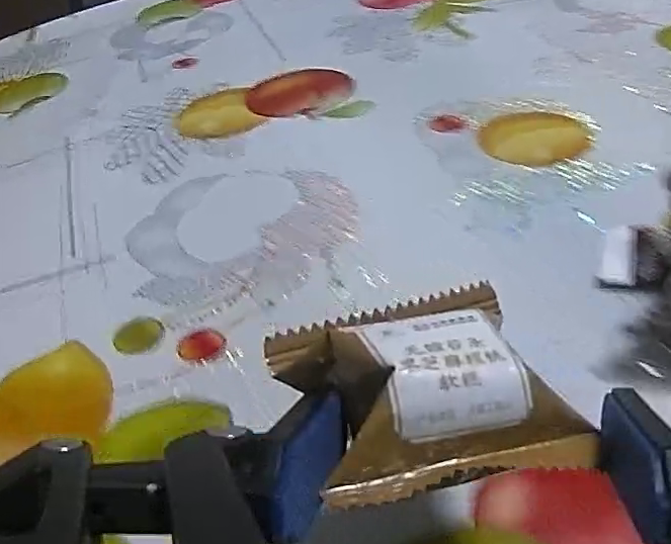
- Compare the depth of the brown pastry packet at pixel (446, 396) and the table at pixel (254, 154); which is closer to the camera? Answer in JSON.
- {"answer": "brown pastry packet"}
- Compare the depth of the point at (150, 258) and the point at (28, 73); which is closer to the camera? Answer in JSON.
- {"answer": "point at (150, 258)"}
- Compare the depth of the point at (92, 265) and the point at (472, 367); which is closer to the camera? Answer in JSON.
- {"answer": "point at (472, 367)"}
